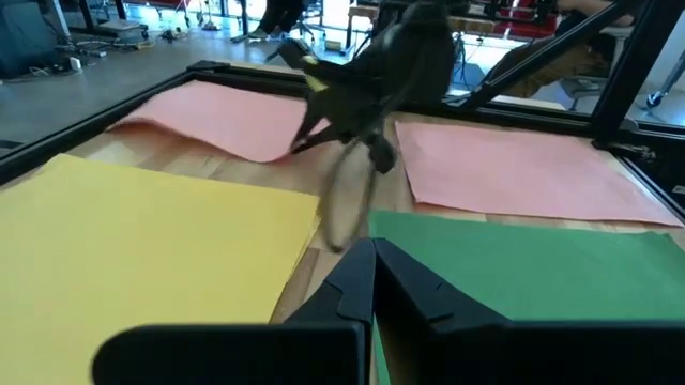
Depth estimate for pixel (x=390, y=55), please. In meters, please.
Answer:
Around 0.284 meters.
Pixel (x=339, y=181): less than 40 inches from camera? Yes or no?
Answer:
Yes.
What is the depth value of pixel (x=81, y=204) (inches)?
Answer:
Around 12.9 inches.
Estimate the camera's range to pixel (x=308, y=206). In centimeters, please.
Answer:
Around 35.8 centimeters.
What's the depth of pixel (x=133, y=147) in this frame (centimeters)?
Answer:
Around 43.2 centimeters.
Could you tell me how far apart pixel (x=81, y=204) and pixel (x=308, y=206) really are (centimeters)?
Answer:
Around 21.6 centimeters.
